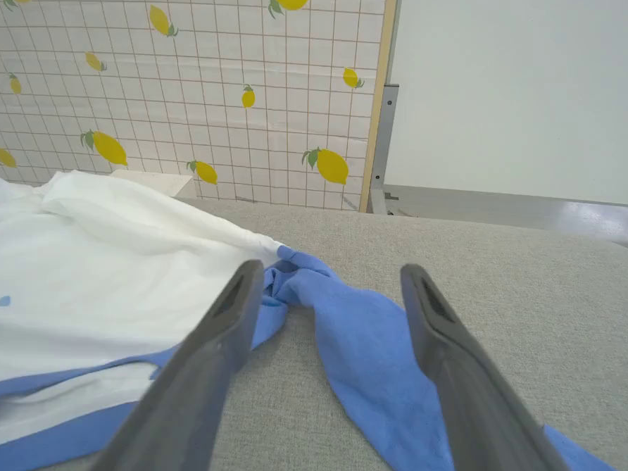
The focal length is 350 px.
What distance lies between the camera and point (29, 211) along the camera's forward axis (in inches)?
12.41

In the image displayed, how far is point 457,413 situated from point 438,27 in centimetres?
98.2

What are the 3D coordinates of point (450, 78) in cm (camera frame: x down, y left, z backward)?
(-41.0, -35.9, -89.7)

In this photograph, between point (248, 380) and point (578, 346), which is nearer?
point (248, 380)

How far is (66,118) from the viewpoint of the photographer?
2.871ft

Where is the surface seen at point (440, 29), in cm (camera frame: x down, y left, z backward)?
(-50.5, -31.0, -83.7)

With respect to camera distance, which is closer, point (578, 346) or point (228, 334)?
point (228, 334)

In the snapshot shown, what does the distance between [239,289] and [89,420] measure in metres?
0.159

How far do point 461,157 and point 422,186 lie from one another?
0.457 ft

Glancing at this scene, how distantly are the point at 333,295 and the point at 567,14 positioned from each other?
1003mm

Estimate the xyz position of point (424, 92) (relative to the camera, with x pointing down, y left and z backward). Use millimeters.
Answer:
(-383, -296, -924)

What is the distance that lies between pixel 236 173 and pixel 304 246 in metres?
0.641

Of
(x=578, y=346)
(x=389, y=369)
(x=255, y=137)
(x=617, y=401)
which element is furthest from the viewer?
(x=255, y=137)

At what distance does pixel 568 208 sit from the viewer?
1.103m

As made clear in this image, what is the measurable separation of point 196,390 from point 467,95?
1.036m

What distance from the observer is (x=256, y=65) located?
0.756 meters

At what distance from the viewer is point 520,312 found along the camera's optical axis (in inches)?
10.70

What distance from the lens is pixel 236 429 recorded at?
18.4 cm

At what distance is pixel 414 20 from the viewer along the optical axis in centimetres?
83.1

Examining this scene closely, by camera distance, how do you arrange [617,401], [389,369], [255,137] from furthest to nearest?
[255,137] → [617,401] → [389,369]

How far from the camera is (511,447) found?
0.175 ft

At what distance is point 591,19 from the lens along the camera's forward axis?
789 millimetres

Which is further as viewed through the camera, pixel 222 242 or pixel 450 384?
pixel 222 242
